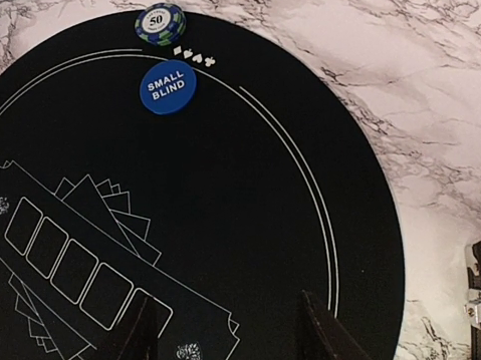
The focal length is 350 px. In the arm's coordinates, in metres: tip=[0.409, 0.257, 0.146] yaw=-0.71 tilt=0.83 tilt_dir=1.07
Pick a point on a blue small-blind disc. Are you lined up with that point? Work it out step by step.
Blue small-blind disc: pixel (167, 88)
Where the gripper would land if lowered vertically: (268, 282)
Gap right in the image ~ -0.073 m
Gap up in the image ~ 0.148 m
Image right, in the arm's axes = (cos(yaw), sin(yaw)) = (cos(-0.71), sin(-0.71)) = (0.758, -0.652)
Image up, in the arm's axes = (-sin(yaw), cos(yaw)) = (0.652, 0.758)
Move = gap right * image right + gap up * image up = -0.073 * (0.758, -0.652) + 0.148 * (0.652, 0.758) = (0.041, 0.160) m
Goal = tip + move = (0.409, 0.257) + (0.041, 0.160) = (0.450, 0.417) m
Length of the move = sqrt(0.041**2 + 0.160**2) = 0.165 m
Lined up (within 0.02 m)? 0.165 >= 0.02, so no
